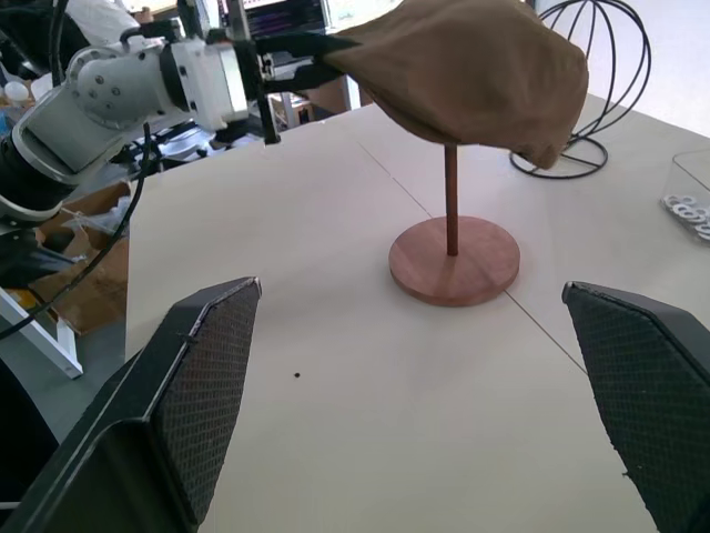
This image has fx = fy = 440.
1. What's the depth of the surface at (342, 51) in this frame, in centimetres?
30.8
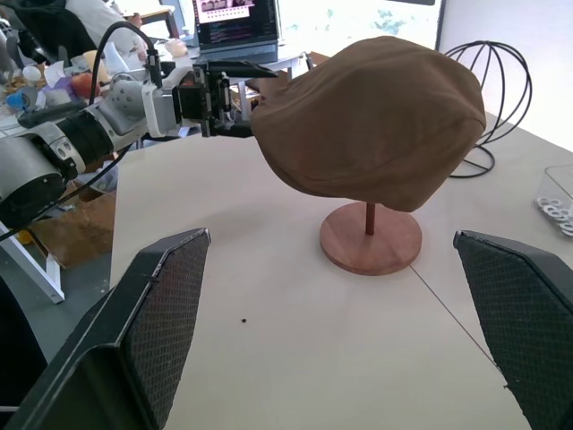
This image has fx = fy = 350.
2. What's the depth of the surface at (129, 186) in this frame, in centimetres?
69.7
